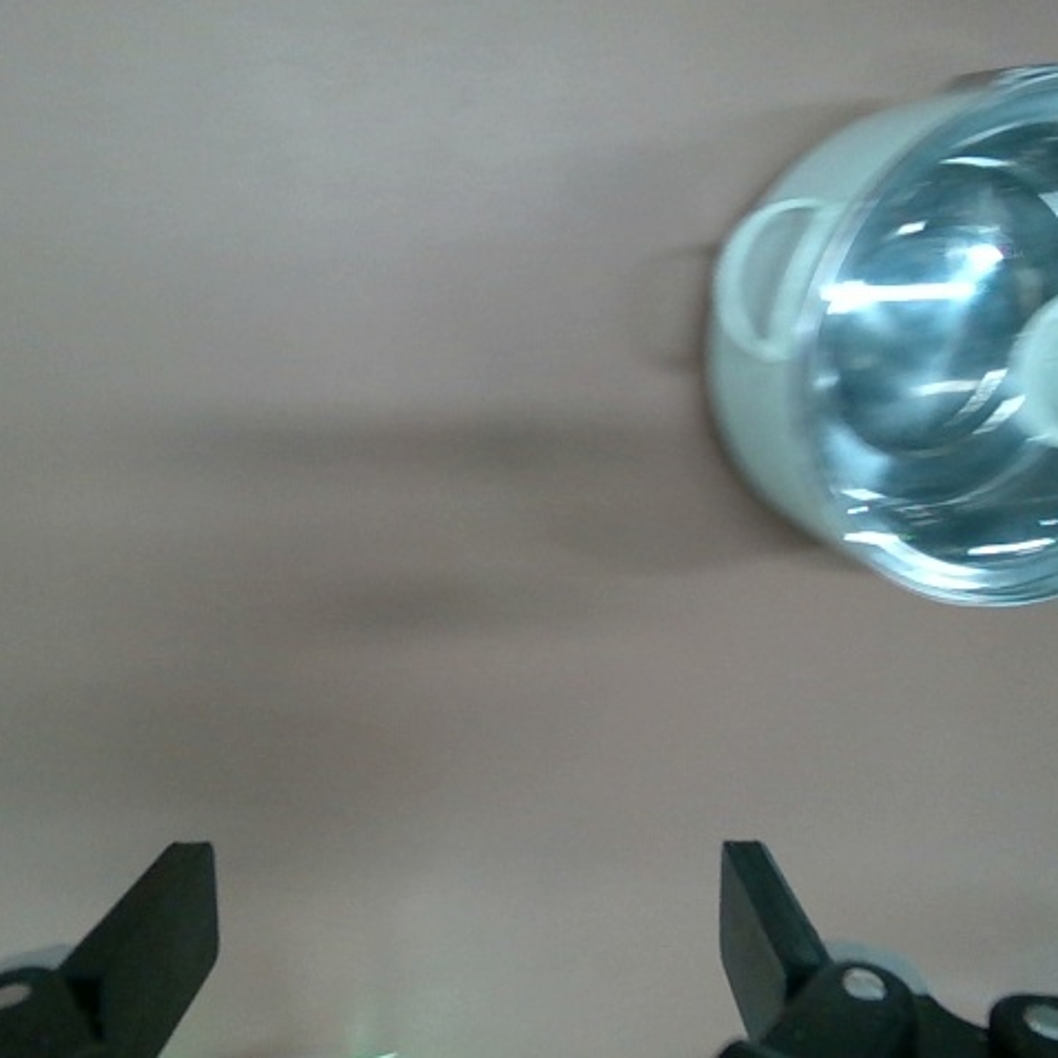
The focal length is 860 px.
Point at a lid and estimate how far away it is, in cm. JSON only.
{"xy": [1036, 222], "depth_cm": 43.9}
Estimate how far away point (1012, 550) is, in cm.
44.2
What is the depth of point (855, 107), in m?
0.477
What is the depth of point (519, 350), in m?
0.494
